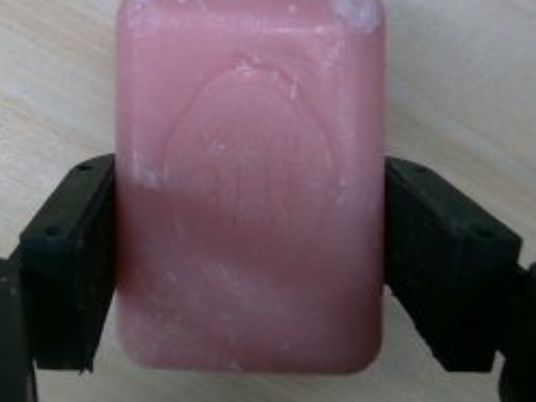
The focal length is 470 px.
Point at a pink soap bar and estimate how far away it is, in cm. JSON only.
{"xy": [249, 154], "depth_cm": 7.9}
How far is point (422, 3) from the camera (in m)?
0.114
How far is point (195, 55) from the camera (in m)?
0.078
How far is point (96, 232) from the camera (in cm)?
7.6
